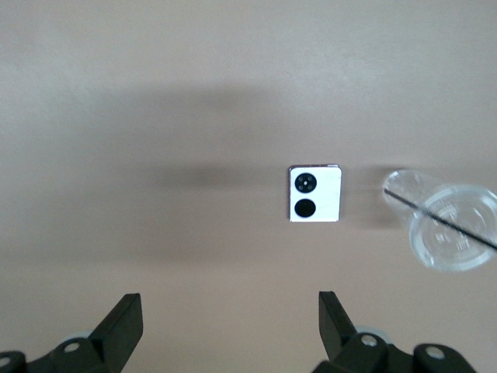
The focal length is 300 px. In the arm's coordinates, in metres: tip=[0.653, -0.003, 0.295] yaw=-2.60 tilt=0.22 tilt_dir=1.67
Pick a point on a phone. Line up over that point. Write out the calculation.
Phone: at (314, 184)
Spot straight below the gripper: (259, 166)
Offset right in the image ≈ 0.083 m
Offset up in the image ≈ -0.028 m
Image right, in the arm's axes = (cos(yaw), sin(yaw)) = (cos(-2.60), sin(-2.60)) = (-0.857, -0.516)
Image up, in the arm's axes = (-sin(yaw), cos(yaw)) = (0.516, -0.857)
Move = offset right · image right + offset up · image up = 0.083 · (-0.857, -0.516) + (-0.028) · (0.516, -0.857) = (-0.086, -0.019) m
New position = tip + move = (0.653, -0.003) + (-0.086, -0.019) = (0.567, -0.022) m
Distance to move = √((-0.086)² + (-0.019)²) = 0.088 m
Lined up before moving (within 0.02 m)? 0.088 ≥ 0.02, so no
